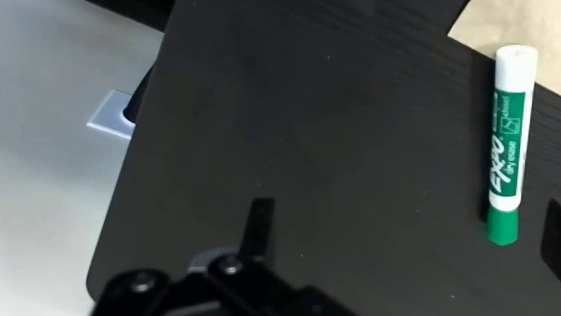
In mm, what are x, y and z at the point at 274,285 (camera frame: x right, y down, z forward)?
(-1, 27, 107)

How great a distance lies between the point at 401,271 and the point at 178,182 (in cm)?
15.8

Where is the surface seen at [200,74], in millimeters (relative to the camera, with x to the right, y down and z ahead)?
(-40, -42, 255)

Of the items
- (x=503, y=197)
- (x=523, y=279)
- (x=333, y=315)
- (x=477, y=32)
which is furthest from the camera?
(x=523, y=279)

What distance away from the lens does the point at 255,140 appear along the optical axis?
0.274 meters

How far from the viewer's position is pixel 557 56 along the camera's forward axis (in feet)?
0.784

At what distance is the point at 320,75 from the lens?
25.3cm

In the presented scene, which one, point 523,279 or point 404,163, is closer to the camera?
point 404,163

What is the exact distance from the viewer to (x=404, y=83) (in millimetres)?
253

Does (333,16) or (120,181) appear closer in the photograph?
(333,16)

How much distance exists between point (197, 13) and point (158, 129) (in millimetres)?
68

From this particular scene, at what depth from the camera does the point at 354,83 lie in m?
0.254

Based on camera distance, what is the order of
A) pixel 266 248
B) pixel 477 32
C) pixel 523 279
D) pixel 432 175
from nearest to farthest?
pixel 266 248 < pixel 477 32 < pixel 432 175 < pixel 523 279

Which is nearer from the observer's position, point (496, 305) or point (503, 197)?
point (503, 197)

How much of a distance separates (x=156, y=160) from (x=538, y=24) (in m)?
0.210

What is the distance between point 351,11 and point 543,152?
13.9cm

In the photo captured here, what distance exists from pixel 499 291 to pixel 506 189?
112 millimetres

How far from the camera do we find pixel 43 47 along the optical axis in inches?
35.80

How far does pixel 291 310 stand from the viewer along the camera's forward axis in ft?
0.303

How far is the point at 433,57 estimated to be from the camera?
24.5cm

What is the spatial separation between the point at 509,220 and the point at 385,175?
74 millimetres

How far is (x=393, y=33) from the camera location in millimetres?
240

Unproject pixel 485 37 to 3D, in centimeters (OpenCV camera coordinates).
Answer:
(10.0, -5.9, 23.6)
